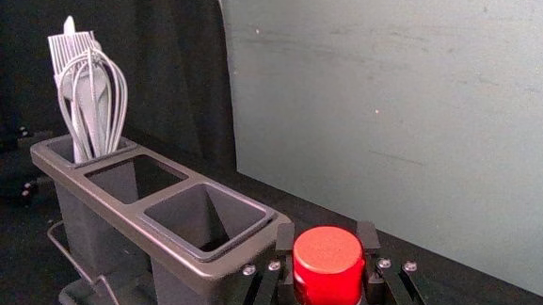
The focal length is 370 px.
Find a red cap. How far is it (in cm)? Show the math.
Location: (327, 251)
Edges: (294, 268), (362, 268)
Size in pixels = 362 − 294 = 68 px
Physical size ≈ 2.4 cm
Depth = focal length × physical size ÷ size in pixels = 370 × 2.4 ÷ 68 = 13.1 cm
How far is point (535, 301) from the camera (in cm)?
34.9
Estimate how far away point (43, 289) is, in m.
0.366
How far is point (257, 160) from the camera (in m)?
1.036
